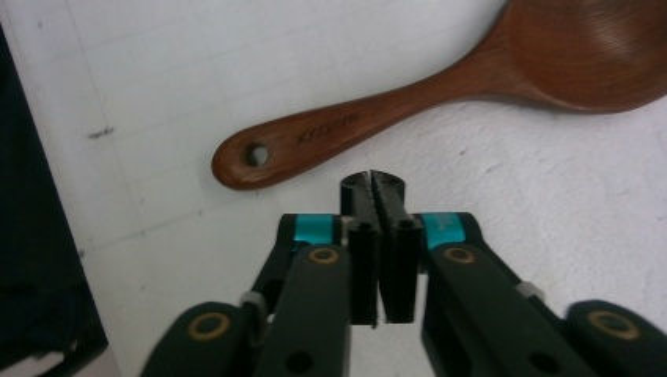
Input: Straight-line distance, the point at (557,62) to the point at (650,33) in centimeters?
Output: The direct distance between the point at (557,62) and the point at (650,33) works out to 4.2 centimetres.
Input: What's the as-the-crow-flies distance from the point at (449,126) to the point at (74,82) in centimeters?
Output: The point at (449,126) and the point at (74,82) sit about 15.7 centimetres from each other.
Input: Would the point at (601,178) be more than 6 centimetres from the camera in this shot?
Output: yes
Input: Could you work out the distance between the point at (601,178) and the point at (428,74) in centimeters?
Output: The straight-line distance between the point at (601,178) and the point at (428,74) is 8.9 centimetres.
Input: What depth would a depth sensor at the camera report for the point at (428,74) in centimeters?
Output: As far as I can tell, the point at (428,74) is 14.7 centimetres from the camera.
